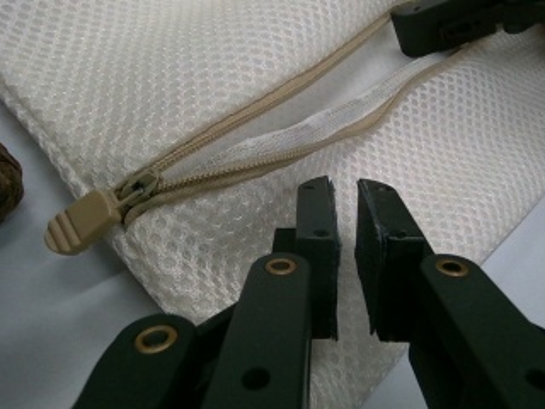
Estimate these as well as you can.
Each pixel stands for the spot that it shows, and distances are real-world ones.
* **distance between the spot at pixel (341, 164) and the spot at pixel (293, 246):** 4.0 cm
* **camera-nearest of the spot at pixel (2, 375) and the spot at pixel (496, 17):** the spot at pixel (2, 375)
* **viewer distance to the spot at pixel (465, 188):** 12.1 cm
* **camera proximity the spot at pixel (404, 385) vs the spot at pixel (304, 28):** the spot at pixel (404, 385)
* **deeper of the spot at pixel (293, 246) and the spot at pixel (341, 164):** the spot at pixel (341, 164)
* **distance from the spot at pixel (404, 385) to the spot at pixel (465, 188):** 7.0 cm
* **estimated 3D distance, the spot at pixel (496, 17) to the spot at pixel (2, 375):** 19.8 cm
